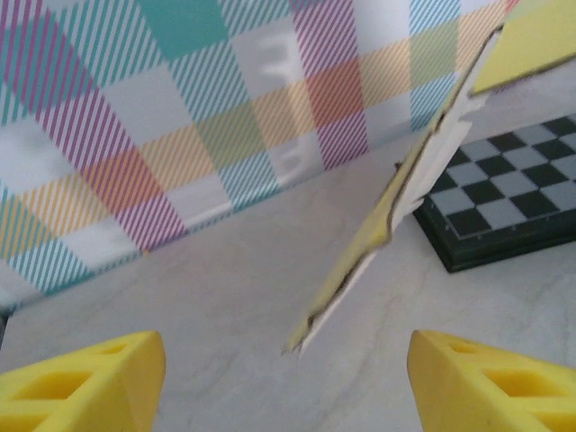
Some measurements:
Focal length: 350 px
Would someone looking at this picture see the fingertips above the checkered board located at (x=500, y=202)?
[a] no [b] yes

a

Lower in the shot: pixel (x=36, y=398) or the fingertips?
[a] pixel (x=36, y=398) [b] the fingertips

a

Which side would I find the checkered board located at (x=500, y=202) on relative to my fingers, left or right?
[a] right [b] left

a

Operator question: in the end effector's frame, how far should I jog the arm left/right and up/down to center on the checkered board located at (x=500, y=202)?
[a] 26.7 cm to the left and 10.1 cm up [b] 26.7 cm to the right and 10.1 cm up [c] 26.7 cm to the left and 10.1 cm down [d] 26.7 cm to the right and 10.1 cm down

d

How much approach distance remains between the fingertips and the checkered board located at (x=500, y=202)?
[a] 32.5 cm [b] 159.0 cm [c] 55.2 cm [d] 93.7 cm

a

